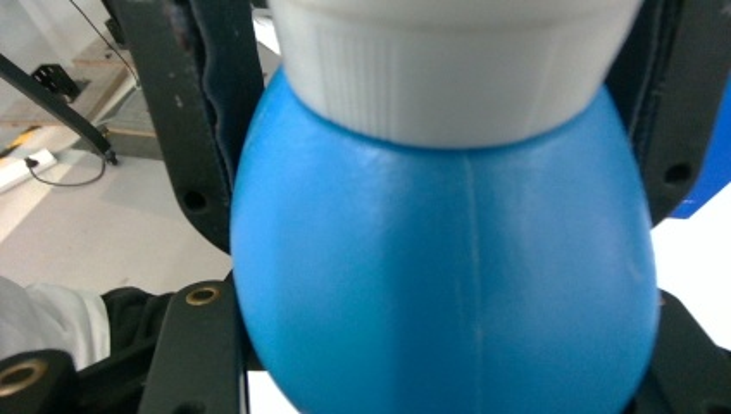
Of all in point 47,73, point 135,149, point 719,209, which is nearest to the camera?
point 719,209

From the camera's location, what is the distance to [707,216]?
366mm

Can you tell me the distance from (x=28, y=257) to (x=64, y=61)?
1.15 metres

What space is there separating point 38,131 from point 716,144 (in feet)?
6.70

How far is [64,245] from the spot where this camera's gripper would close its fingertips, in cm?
144.0

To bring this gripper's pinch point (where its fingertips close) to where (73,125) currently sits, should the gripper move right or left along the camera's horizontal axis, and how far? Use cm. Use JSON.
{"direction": "left", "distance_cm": 96.6}

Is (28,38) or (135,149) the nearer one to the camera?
(135,149)

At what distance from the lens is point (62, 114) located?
3.935 feet

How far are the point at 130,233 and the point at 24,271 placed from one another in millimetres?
305

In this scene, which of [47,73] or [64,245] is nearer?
[64,245]

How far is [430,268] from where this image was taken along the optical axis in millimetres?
50

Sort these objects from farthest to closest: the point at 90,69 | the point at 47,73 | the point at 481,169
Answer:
the point at 90,69 → the point at 47,73 → the point at 481,169

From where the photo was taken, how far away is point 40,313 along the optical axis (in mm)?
399

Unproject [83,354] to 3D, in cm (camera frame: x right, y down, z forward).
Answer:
(-29.4, 15.4, 38.8)

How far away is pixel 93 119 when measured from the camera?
1.53m

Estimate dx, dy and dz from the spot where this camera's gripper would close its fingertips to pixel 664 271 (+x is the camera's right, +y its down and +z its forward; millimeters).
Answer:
(260, 52, 220)

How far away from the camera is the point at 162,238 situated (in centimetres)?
117.8

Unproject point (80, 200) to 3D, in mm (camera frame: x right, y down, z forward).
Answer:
(-986, -19, 1288)

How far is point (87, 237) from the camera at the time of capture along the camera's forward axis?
3.922 feet

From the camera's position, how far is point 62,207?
1.27m

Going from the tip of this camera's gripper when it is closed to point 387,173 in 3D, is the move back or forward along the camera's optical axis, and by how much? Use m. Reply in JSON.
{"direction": "back", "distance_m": 0.064}

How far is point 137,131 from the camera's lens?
1.45m

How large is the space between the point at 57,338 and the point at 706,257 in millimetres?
645

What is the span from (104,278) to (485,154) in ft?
4.38

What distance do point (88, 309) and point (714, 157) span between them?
636mm

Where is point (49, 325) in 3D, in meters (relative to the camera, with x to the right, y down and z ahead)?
(-0.337, 0.127, 0.397)

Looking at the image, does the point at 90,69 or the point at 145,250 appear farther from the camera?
the point at 90,69
